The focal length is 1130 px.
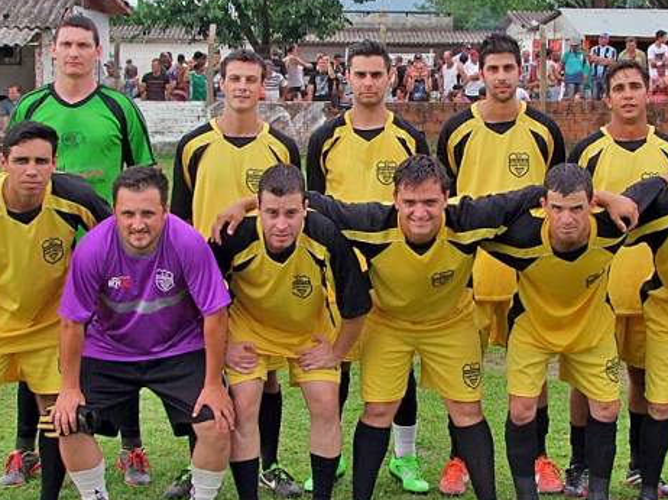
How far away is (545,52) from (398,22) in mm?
47751

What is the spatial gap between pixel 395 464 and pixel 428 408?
1308 millimetres

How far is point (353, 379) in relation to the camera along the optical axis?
27.0 ft

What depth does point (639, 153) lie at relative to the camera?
583 cm

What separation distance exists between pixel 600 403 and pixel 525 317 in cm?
54

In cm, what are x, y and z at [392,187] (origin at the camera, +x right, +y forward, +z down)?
(31, 604, -34)

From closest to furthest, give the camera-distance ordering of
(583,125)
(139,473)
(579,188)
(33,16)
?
1. (579,188)
2. (139,473)
3. (583,125)
4. (33,16)

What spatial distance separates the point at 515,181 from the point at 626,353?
3.62 ft

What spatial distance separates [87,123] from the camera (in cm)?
611

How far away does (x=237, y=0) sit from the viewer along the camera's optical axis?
92.8 ft

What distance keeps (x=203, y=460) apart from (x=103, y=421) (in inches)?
18.5

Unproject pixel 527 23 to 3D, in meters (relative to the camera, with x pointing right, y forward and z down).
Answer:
(8.94, 51.64, -10.51)

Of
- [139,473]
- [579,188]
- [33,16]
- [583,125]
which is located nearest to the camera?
[579,188]

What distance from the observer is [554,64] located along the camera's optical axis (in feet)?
69.1

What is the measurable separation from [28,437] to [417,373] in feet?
9.44

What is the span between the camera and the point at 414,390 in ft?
20.2

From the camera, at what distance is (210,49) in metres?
19.5

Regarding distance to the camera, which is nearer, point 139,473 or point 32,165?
point 32,165

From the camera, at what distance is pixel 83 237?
5261mm

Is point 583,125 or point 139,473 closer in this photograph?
point 139,473

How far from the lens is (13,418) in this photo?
7169mm

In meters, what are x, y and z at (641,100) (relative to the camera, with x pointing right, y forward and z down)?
(1.60, 5.76, -0.78)

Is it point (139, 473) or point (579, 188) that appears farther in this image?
point (139, 473)
